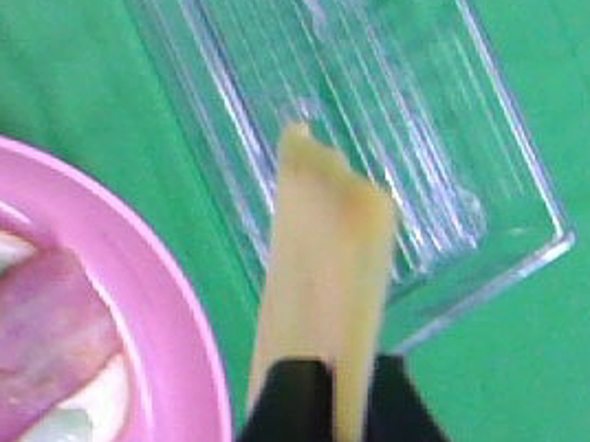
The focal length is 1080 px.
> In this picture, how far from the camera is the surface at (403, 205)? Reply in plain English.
In camera coordinates, the surface at (403, 205) has a depth of 47 cm.
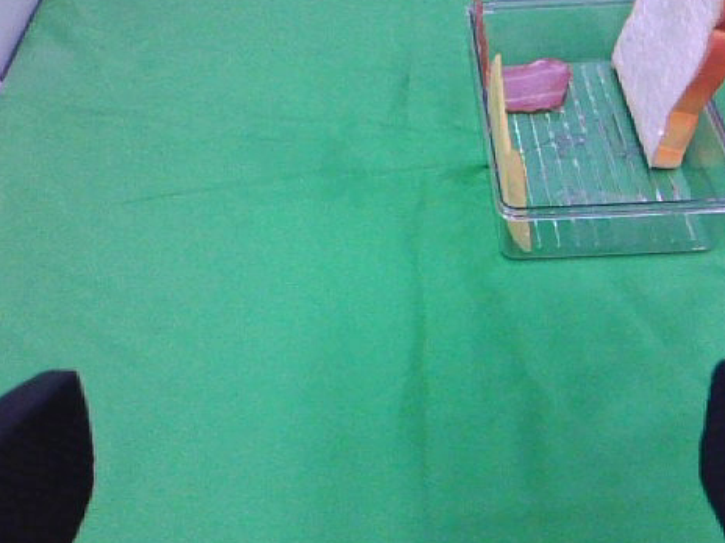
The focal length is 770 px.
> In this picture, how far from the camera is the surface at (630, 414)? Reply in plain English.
In camera coordinates, the surface at (630, 414) has a depth of 38 cm.
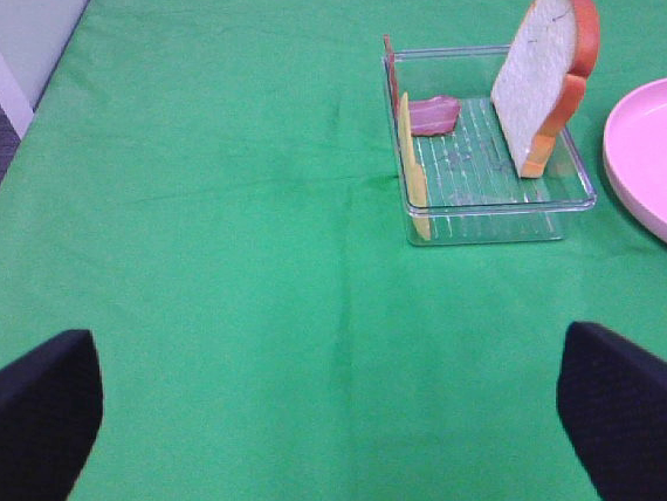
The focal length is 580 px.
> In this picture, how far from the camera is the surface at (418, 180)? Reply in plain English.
In camera coordinates, the surface at (418, 180) has a depth of 43 cm.
